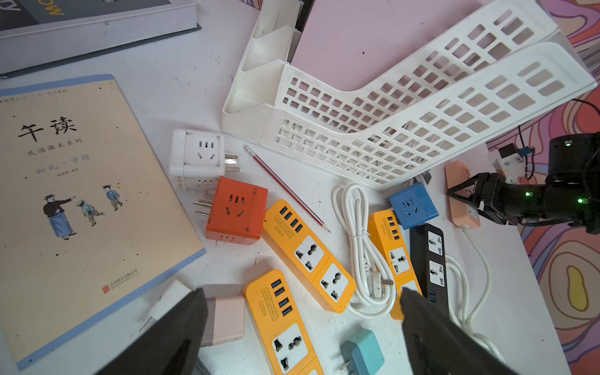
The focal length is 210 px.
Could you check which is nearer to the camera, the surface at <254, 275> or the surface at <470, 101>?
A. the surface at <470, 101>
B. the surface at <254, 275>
A.
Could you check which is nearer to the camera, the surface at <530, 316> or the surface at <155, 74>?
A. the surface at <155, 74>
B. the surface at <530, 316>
A.
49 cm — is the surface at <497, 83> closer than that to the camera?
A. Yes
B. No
A.
